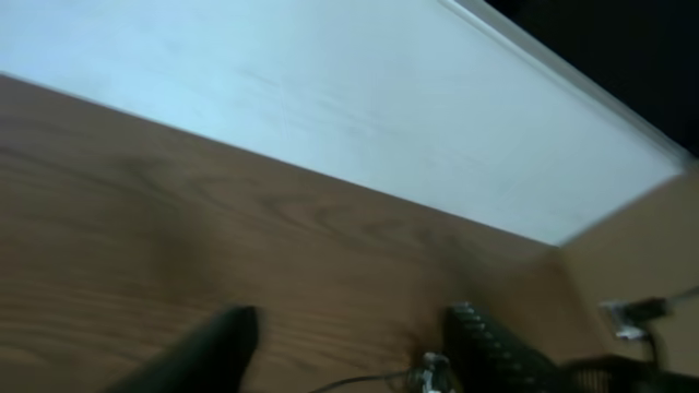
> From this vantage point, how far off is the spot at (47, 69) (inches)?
18.3 inches or so.
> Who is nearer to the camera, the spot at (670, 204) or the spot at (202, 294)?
The spot at (202, 294) is closest.
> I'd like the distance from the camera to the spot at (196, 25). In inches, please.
It's about 17.6 inches away.
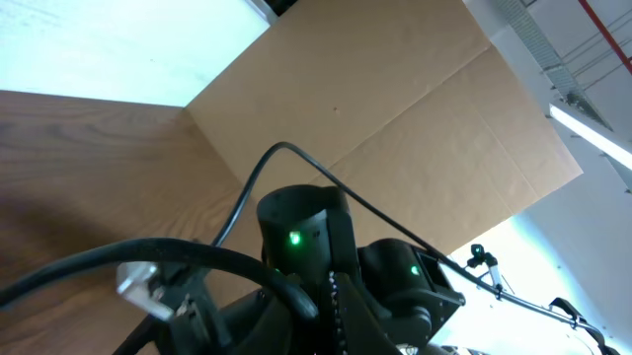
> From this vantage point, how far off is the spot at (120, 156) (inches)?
24.3 inches or so.
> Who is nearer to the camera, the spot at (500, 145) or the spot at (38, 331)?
The spot at (38, 331) is closest.
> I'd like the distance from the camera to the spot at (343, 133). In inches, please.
It's about 35.6 inches away.
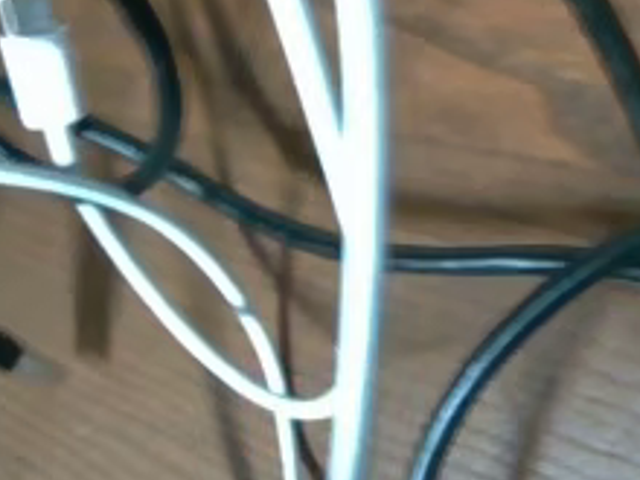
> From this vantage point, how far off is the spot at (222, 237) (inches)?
7.9 inches or so.
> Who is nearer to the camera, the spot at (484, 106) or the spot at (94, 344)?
The spot at (484, 106) is closest.
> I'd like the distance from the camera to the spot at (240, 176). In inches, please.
It's about 7.8 inches away.
